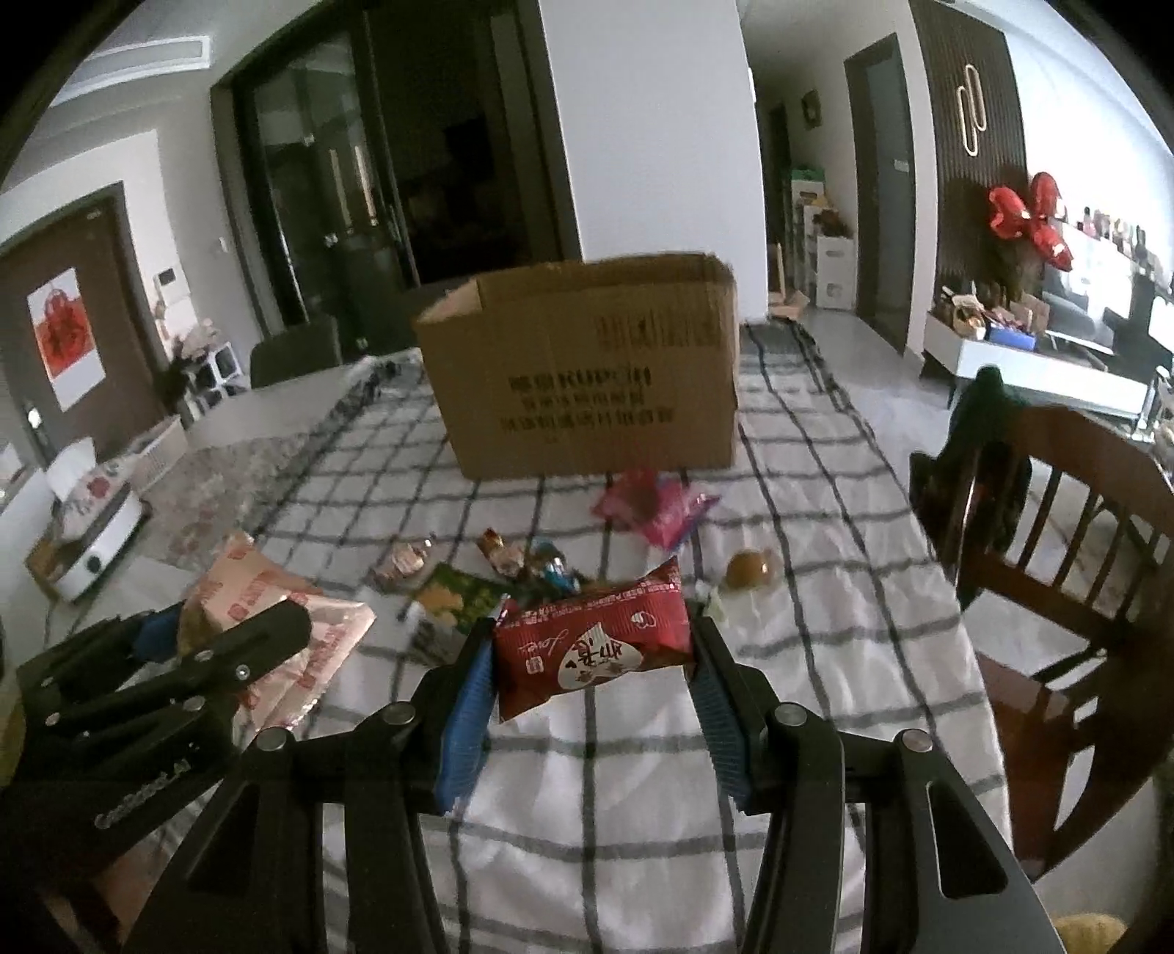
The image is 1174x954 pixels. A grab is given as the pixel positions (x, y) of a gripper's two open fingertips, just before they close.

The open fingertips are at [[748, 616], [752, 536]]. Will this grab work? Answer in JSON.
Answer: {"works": true}

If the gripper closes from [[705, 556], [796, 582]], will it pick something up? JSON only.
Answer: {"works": true}

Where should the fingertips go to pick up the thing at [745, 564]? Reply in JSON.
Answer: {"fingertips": [[739, 536], [758, 616]]}

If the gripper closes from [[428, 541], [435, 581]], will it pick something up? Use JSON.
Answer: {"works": false, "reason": "slips"}

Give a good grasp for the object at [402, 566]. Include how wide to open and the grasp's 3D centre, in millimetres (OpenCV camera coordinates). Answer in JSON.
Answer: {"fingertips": [[390, 589], [434, 544]], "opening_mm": 50, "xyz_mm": [-133, 44, 310]}

